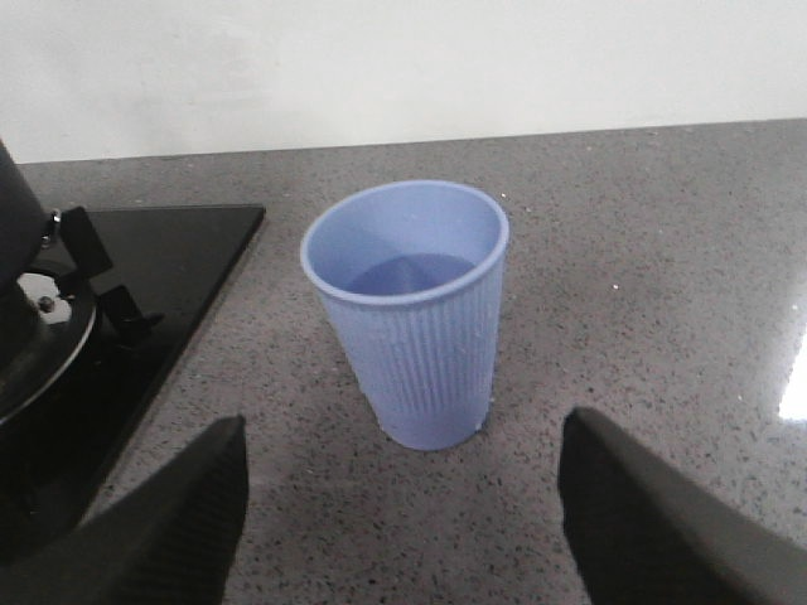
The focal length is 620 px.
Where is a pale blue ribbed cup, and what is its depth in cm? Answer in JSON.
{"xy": [405, 259], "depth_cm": 29.1}
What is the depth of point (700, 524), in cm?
7.6
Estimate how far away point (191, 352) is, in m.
0.370
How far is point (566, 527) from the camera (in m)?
0.111
